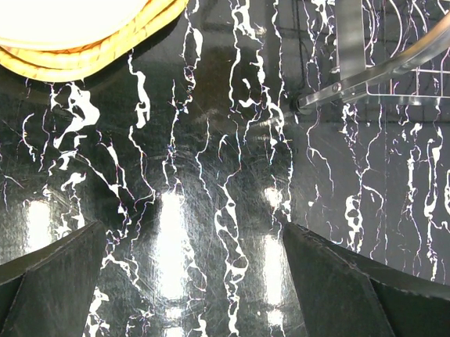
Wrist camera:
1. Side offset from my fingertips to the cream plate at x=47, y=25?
Approximately 9 cm left.
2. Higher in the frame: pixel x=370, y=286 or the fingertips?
In the frame, the fingertips appear higher than pixel x=370, y=286.
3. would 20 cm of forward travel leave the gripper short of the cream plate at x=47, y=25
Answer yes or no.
no
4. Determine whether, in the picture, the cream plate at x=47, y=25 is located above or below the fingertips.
The cream plate at x=47, y=25 appears above the fingertips in the picture.
